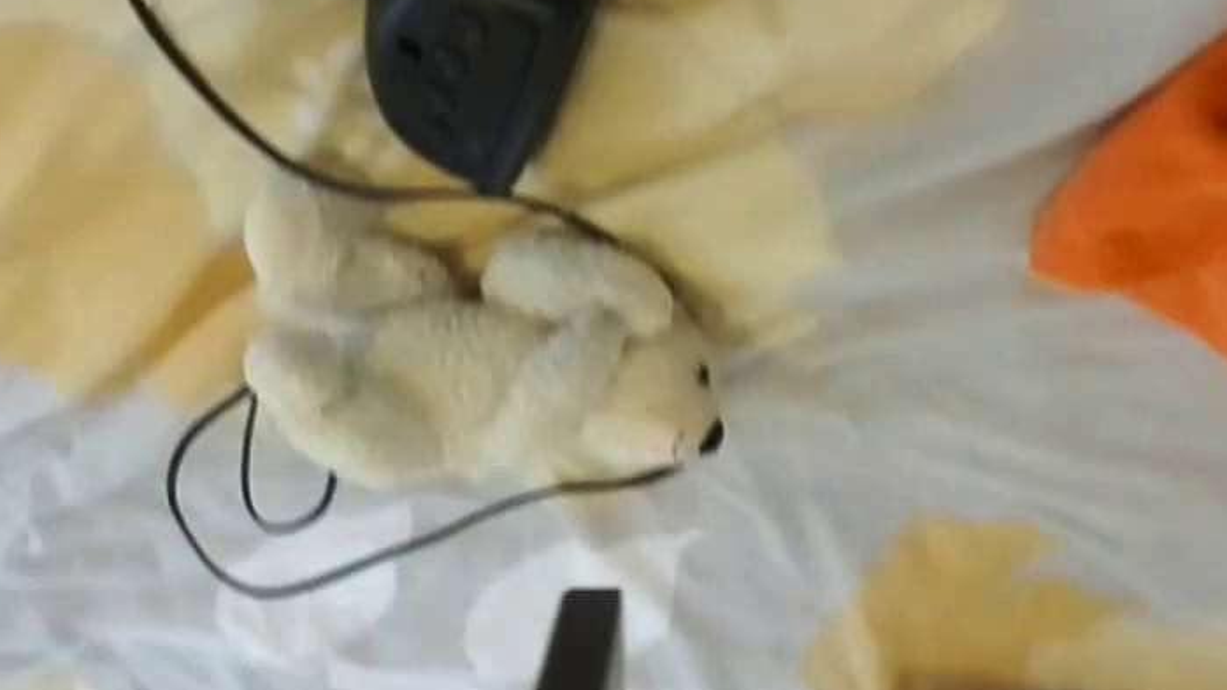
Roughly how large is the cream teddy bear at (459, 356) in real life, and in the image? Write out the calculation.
True span ≈ 17.7 cm
Edge pixels: (263, 322), (712, 401)
Span in pixels = √((712 − 263)² + (401 − 322)²) = 456 px
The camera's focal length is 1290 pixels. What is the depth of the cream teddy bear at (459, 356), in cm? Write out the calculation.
Distance = focal length × true span ÷ span in pixels = 1290 × 17.7 ÷ 456 = 50.1 cm
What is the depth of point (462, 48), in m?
0.39
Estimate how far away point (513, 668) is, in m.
0.72
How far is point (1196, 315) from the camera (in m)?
0.47
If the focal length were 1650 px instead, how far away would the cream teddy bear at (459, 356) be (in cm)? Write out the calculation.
Distance = focal length × true span ÷ span in pixels = 1650 × 17.7 ÷ 456 = 64.0 cm
